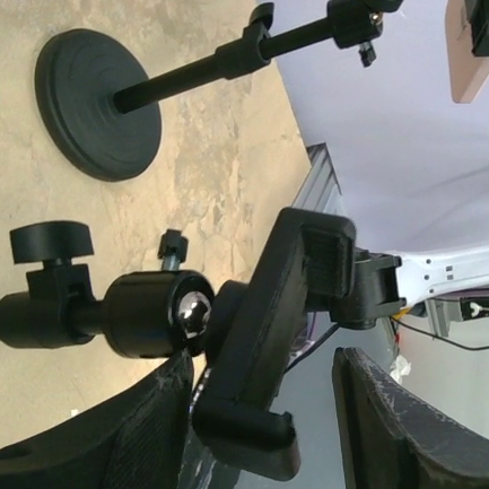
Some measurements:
Pushing the stand at (99, 96) leftward: does that bring it nearer the image centre?
A) yes
B) no
B
In a horizontally flipped print of this photo, which half, left or right, should you tell a friend to check for the pink phone at (472, 68)?
A) right
B) left
B
